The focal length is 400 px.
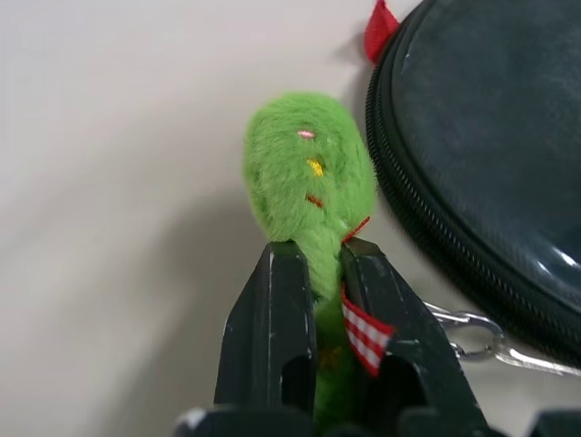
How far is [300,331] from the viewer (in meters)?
0.064

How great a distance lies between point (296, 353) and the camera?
60 millimetres

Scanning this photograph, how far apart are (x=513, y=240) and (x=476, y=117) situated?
46 millimetres

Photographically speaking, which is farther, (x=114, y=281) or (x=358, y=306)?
(x=114, y=281)

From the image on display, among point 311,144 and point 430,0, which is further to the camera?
point 430,0

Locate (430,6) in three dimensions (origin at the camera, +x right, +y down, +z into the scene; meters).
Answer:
(0.055, -0.083, 0.156)

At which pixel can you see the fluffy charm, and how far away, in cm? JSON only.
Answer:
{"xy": [308, 176], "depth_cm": 9.2}

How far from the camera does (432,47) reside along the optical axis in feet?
0.492

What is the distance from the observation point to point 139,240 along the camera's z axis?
130mm

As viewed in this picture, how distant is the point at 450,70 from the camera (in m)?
0.147

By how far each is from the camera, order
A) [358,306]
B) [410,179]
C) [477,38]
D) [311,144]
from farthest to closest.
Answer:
[477,38], [410,179], [311,144], [358,306]

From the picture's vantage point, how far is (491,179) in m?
0.125

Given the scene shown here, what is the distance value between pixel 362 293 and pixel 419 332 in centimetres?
1.2

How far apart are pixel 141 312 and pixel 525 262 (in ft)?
0.359

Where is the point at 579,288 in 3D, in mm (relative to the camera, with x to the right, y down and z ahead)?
(77, 19, 107)

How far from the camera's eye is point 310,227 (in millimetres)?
90

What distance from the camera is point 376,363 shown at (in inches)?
2.54

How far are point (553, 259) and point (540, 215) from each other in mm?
14
